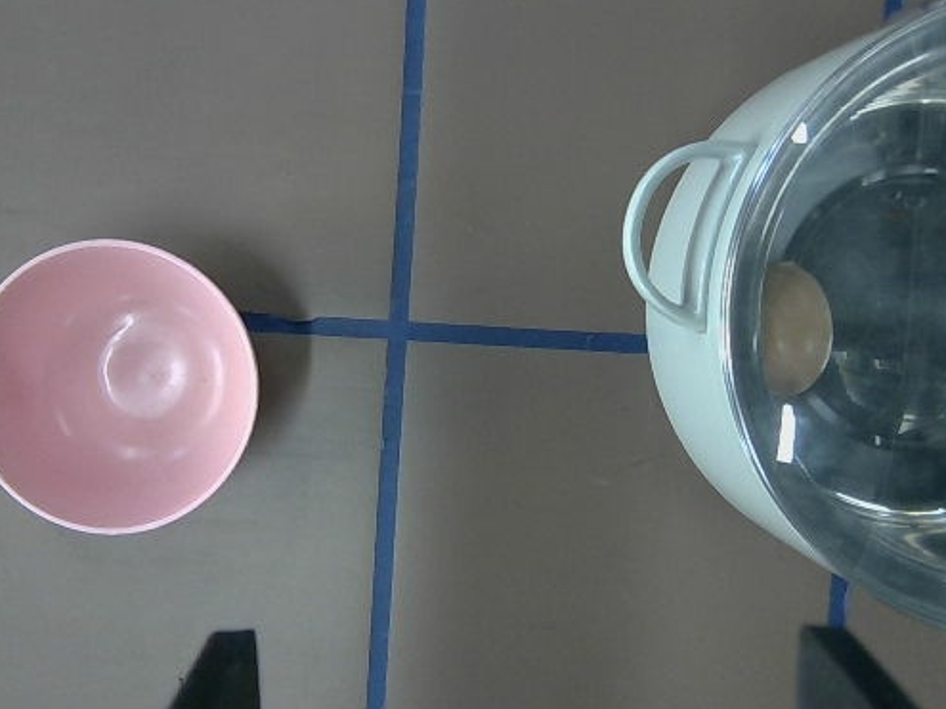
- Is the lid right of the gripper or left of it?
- right
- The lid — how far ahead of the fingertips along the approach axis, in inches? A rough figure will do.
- 10 inches
